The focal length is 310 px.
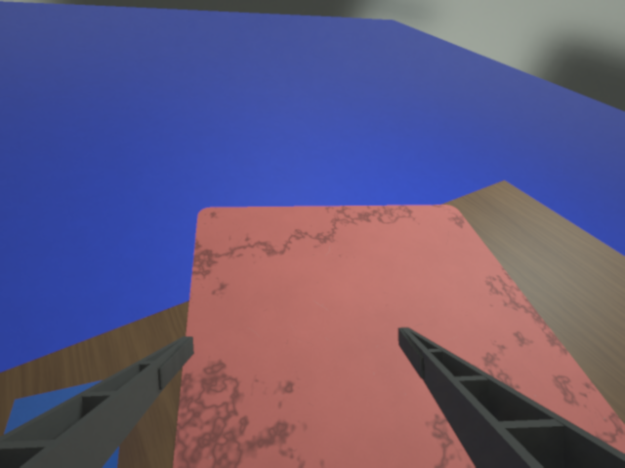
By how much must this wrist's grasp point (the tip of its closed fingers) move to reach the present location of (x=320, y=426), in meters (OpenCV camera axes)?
(0.012, 0.064, 0.045)

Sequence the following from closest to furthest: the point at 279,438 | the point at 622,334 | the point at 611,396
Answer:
the point at 279,438
the point at 611,396
the point at 622,334

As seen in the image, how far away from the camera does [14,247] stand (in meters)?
1.01

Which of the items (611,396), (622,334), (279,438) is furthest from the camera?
(622,334)

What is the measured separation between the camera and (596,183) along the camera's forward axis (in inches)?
76.54

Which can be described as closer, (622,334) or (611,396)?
(611,396)

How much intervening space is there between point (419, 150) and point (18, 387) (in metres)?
2.02

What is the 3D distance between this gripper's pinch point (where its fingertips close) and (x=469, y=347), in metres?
0.16

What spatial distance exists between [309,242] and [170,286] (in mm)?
858

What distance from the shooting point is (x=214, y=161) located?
1.52m

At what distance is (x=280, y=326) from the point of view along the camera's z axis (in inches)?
8.52

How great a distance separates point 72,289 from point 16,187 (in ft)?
1.99

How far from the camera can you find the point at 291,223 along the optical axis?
29.2 cm

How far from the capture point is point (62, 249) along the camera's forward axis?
1030 mm

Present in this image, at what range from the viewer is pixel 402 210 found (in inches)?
13.10

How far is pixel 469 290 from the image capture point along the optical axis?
266 mm

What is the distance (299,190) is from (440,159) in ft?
3.19

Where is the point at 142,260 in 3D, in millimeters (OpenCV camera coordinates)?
(-574, 90, 1043)

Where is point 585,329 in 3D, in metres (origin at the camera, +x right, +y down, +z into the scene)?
(0.224, 0.078, 0.254)

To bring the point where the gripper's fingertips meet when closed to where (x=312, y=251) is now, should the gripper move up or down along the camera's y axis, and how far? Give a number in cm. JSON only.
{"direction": "up", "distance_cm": 3.0}

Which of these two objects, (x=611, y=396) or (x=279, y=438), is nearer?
(x=279, y=438)

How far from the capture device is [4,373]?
0.565 ft

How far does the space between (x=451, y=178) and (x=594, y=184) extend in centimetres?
100.0

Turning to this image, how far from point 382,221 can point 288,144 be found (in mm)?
1516

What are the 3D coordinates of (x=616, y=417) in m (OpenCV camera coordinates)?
(0.201, 0.122, 0.205)

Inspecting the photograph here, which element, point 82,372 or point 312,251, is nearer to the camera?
point 82,372

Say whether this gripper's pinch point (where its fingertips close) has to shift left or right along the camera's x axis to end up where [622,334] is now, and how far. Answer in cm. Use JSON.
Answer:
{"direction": "right", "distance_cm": 26.3}
